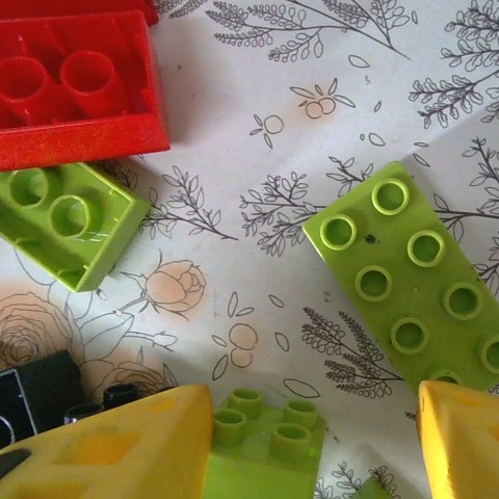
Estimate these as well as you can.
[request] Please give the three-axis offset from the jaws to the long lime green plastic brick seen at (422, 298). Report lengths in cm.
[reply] Right 2.8cm, then up 1.6cm, then forward 2.0cm.
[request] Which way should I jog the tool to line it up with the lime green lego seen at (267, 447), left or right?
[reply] Left.
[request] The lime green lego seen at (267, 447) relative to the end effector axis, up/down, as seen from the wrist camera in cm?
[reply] Down 1.2cm.
